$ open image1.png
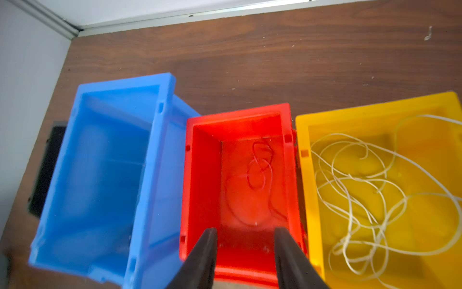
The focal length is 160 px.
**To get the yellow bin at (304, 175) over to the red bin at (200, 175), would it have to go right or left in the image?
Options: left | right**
left

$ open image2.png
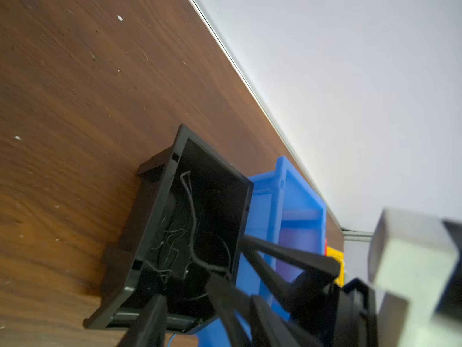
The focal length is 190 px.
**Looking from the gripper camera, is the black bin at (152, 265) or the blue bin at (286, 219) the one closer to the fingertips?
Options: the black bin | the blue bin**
the black bin

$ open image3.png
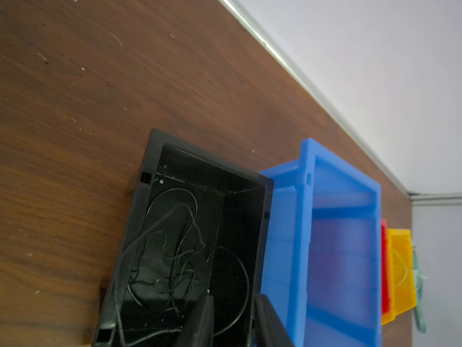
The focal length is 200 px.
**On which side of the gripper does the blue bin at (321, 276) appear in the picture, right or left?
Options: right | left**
right

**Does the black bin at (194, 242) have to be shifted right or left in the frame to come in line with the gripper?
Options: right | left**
right

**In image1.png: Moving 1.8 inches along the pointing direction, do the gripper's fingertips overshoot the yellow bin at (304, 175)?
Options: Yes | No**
No

